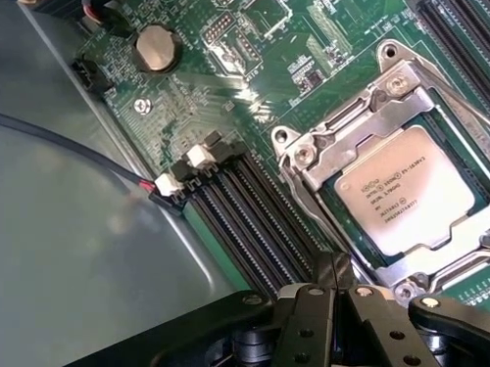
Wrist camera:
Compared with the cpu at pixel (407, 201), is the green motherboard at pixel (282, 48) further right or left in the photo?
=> left
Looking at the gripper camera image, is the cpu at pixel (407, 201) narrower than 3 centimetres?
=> no
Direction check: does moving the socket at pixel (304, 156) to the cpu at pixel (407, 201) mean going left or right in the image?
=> right
